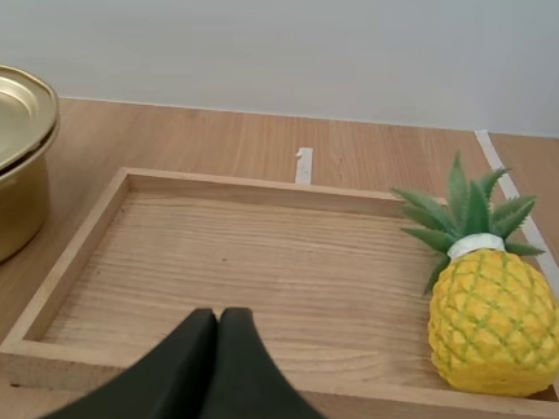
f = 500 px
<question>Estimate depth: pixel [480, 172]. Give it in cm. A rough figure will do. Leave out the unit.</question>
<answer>42</answer>
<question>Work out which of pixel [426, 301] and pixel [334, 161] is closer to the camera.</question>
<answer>pixel [426, 301]</answer>
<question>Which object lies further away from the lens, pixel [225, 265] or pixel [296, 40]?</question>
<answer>pixel [296, 40]</answer>
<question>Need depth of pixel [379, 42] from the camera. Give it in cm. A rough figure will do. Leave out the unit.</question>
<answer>43</answer>
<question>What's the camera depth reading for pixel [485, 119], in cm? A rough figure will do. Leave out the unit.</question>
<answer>47</answer>
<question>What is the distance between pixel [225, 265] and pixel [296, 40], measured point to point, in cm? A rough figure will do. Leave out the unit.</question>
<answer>23</answer>
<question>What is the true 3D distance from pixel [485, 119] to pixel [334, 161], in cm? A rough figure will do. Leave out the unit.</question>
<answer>16</answer>
